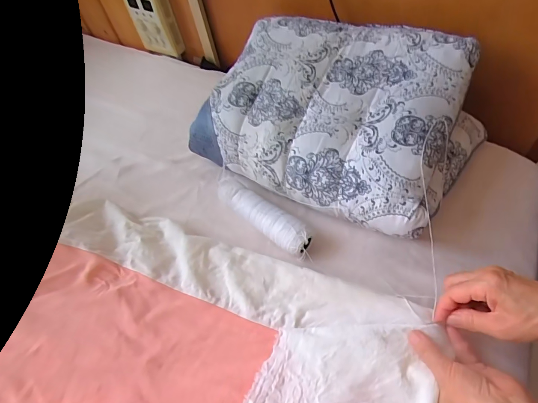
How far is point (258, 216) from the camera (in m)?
0.427
